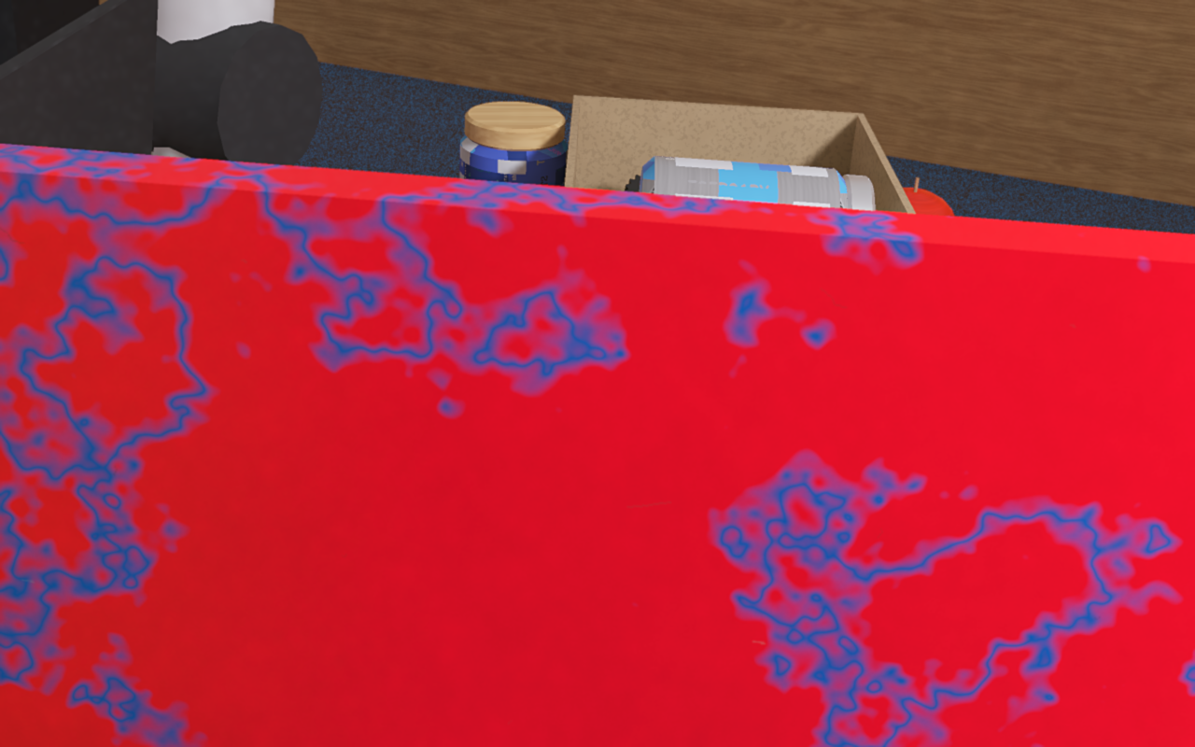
Question: Of point (605, 500) and point (775, 100), is the latter farther from the camera? Write 1 for yes and 0 for no.
Answer: 1

Question: Is point (277, 535) at less than 60 cm from the camera? Write 1 for yes and 0 for no.
Answer: 1

Question: Would you say point (959, 299) lies more than 21 cm from where the camera is? Write 1 for yes and 0 for no.
Answer: 1

Question: Depth check: which is nearer the camera, point (231, 495) or point (66, 21)?
Answer: point (231, 495)

Question: camera to point (221, 39) distance pls
In cm, please. Number only.
Answer: 92.8

